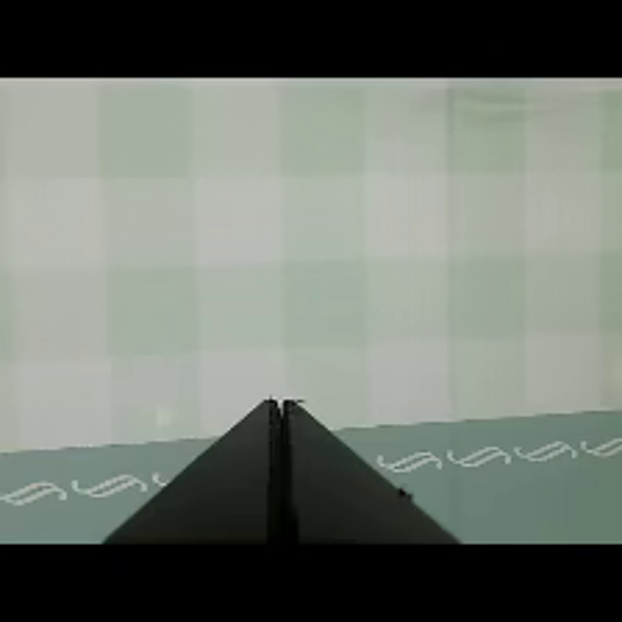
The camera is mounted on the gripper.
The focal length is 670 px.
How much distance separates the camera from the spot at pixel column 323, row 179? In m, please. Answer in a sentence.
From where the picture was taken, the spot at pixel column 323, row 179 is about 0.305 m away.
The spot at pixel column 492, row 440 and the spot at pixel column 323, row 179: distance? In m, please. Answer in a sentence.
Measured point to point, the spot at pixel column 492, row 440 and the spot at pixel column 323, row 179 are 0.150 m apart.
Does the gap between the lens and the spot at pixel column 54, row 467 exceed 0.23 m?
Yes.
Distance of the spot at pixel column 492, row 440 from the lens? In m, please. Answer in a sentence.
The camera depth at the spot at pixel column 492, row 440 is 0.324 m.
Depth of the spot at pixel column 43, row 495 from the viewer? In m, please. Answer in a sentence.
The camera is separated from the spot at pixel column 43, row 495 by 0.293 m.
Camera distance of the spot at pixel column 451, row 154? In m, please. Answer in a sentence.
In camera coordinates, the spot at pixel column 451, row 154 has a depth of 0.313 m.
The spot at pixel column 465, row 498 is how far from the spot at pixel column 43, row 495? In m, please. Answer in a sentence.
A straight line from the spot at pixel column 43, row 495 to the spot at pixel column 465, row 498 would be 0.196 m long.
